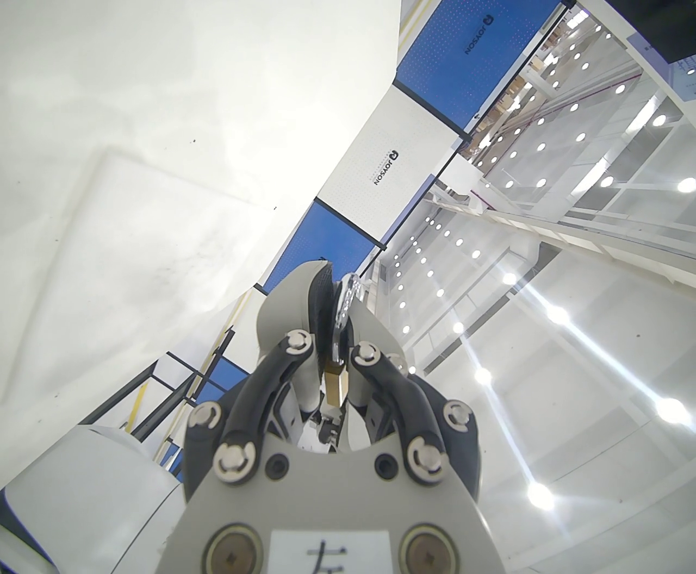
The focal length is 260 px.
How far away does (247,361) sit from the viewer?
4927mm

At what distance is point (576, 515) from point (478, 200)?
27.896ft

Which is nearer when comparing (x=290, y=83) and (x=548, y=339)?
(x=290, y=83)

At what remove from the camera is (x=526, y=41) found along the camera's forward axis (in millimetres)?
2199

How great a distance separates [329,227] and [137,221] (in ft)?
10.91

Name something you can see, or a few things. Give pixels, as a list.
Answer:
- key [345,305]

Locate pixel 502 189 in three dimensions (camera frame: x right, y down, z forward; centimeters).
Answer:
(568.1, -341.8, 882.4)

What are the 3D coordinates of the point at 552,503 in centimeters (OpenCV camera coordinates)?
(396.8, 399.3, 439.5)

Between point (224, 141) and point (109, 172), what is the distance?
0.09 metres

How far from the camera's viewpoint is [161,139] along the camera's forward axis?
149 mm

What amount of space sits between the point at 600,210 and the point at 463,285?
3923 millimetres

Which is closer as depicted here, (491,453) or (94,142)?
(94,142)

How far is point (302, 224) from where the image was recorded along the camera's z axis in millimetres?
3449

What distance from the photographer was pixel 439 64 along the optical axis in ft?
8.06

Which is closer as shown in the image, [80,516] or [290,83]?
[290,83]

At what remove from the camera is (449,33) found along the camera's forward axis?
233.1cm

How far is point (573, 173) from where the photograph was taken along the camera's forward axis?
6.12 m

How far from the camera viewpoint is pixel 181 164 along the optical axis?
0.579ft
